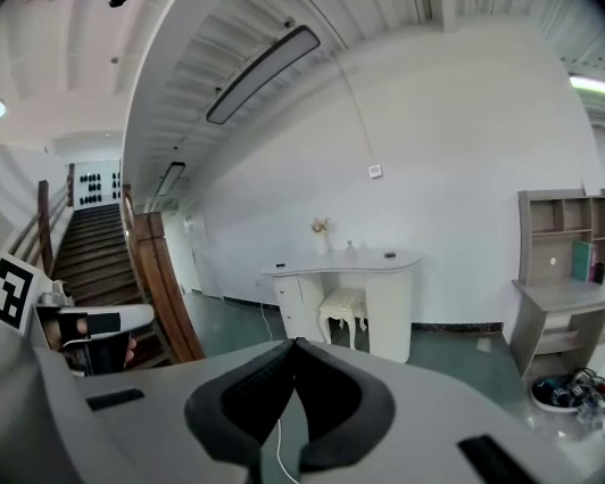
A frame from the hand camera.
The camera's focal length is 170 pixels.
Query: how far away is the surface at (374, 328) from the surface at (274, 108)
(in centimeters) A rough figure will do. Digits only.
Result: 225
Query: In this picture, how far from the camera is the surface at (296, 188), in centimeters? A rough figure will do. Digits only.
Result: 166
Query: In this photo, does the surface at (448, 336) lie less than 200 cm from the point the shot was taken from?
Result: Yes
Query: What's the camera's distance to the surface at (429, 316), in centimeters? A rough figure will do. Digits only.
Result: 112
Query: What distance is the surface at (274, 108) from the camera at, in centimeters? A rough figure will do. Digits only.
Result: 163
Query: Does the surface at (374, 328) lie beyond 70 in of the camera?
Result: No
